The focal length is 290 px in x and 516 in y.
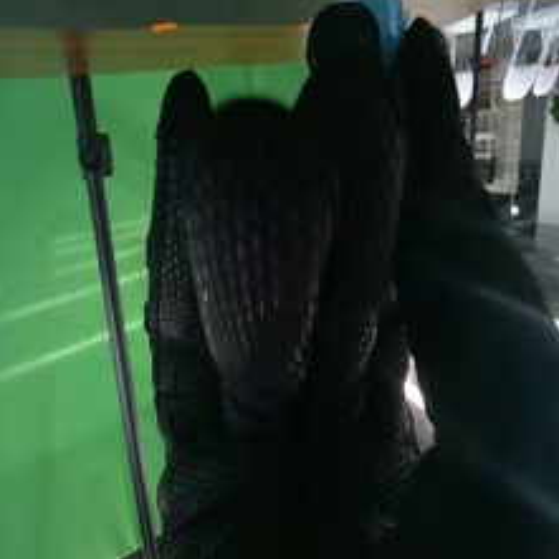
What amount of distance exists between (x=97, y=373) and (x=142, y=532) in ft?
2.894

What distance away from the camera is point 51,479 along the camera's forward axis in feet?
3.717

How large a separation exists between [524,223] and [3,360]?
5.776 meters

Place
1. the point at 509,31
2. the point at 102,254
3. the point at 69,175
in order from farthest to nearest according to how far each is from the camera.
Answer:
the point at 509,31 > the point at 69,175 > the point at 102,254

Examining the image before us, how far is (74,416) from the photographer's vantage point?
3.747 feet

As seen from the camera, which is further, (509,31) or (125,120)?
(509,31)

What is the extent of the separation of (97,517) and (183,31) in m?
1.377

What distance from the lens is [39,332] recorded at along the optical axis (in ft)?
3.448

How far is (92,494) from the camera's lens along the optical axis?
1210 millimetres

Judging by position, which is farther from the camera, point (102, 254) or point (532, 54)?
point (532, 54)

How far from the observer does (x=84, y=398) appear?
3.775ft

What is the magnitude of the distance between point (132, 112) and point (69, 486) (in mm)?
894

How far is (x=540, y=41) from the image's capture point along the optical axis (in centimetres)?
278.1

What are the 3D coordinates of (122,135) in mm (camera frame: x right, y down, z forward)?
(-592, -306, 1074)

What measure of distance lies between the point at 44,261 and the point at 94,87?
401 millimetres

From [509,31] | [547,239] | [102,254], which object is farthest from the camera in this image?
[547,239]

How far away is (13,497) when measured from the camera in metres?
1.082

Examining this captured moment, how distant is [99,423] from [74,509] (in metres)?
0.227

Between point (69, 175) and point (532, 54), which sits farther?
point (532, 54)

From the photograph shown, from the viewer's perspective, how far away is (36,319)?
41.03 inches

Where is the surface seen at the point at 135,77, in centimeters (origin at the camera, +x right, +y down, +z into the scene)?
(-54.0, -42.6, 106.5)

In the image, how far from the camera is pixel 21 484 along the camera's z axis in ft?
3.568

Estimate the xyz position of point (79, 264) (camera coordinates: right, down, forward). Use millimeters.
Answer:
(-762, -33, 1085)
